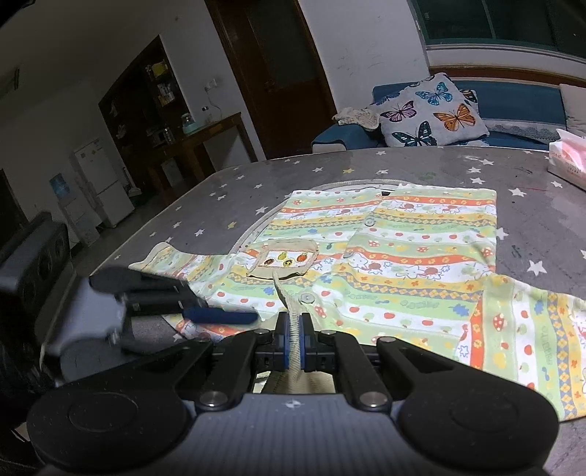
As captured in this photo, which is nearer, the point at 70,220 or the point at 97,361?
the point at 97,361

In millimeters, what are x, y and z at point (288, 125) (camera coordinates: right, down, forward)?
(-39, -1187, 2353)

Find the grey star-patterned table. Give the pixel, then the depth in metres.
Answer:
[256, 183], 0.622 metres

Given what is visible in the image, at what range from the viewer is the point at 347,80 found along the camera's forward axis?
5.605 ft

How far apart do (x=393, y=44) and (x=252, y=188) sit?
1.680 meters

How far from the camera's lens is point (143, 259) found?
50.4 cm

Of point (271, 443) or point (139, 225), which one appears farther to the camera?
point (139, 225)

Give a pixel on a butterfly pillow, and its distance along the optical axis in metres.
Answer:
[436, 110], 1.188 metres

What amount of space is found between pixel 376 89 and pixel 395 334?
1.876 m

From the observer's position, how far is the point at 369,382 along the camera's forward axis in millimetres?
62

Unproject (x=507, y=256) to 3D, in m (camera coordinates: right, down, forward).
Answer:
(0.223, 0.004, 0.218)

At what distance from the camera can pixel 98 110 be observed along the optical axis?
3228 millimetres

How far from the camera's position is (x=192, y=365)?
7.1cm

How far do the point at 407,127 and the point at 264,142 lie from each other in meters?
1.542

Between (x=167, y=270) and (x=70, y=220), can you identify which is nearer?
(x=167, y=270)

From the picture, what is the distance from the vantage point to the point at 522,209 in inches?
10.23

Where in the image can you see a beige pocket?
[282,260]

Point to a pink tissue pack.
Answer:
(568,157)

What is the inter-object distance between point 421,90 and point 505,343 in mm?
1609

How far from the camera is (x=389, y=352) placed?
3.18 inches

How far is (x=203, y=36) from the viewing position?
1.889m
